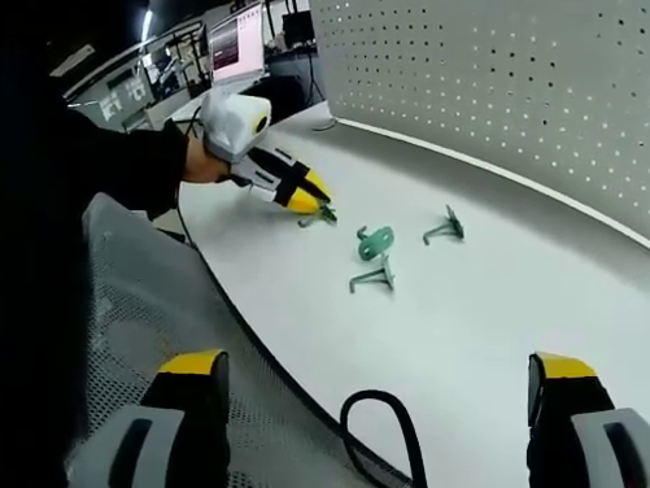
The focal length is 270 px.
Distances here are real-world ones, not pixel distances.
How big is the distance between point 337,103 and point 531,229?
452 millimetres

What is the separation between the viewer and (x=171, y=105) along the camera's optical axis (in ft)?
10.41

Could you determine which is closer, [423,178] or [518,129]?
[518,129]

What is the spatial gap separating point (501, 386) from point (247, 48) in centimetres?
94.2

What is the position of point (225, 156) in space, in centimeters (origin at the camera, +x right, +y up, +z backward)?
(-12.2, 10.1, -30.1)

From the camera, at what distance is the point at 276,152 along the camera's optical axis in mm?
349

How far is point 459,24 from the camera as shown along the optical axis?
22.9 centimetres

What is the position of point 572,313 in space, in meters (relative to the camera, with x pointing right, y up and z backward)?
(0.227, -0.072, -0.173)

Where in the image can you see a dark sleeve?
(112, 175)

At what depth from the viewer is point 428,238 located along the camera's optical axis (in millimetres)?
286

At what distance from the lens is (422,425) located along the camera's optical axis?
0.17 meters

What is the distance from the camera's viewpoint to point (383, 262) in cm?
26.0

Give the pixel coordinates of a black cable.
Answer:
(391, 448)

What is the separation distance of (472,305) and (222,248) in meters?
0.31

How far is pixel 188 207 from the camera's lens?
18.64 inches

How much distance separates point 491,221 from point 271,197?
0.872 ft

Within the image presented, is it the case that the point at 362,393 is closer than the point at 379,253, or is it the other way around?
the point at 362,393

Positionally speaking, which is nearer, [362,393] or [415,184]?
[362,393]

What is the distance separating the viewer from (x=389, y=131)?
0.46 m
